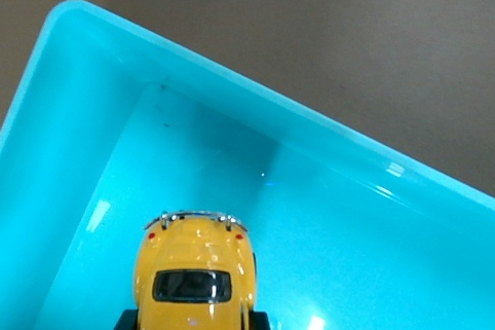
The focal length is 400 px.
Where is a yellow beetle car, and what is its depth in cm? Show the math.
Position in the image: (194, 275)
Edges: (137, 323), (248, 323)
Span in the image = 248 - 137 = 111 px
True span ≈ 3.9 cm
Depth = focal length × true span / span in the image = 400 × 3.9 / 111 = 14.1 cm
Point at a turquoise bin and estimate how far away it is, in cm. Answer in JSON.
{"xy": [416, 278], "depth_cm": 25.0}
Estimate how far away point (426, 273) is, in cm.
24.9
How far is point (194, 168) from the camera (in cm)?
26.8
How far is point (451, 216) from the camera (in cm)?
22.4
